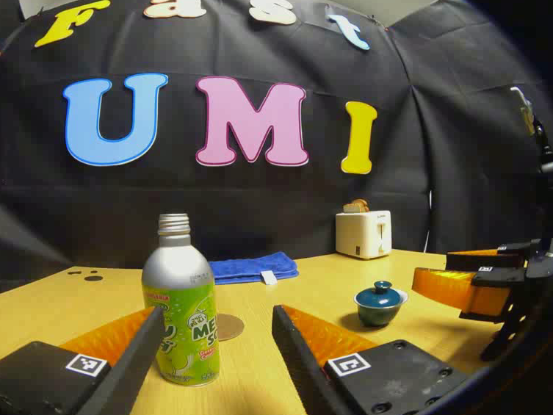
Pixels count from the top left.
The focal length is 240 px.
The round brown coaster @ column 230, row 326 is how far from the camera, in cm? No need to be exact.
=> 29 cm
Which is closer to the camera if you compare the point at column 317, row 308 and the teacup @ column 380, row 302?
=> the teacup @ column 380, row 302
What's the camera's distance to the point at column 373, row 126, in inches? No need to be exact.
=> 33 in
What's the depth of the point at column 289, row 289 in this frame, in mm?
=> 472 mm
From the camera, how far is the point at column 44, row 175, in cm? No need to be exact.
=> 41 cm
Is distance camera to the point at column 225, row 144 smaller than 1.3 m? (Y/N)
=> Y
